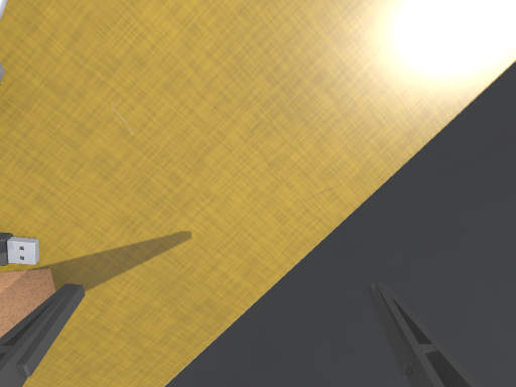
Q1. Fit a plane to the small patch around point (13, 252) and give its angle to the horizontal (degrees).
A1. 0

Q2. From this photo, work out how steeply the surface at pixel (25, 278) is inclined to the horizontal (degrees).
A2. 90

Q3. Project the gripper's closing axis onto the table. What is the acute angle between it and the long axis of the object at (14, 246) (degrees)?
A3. 10

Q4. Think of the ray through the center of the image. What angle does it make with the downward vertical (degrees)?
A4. 21

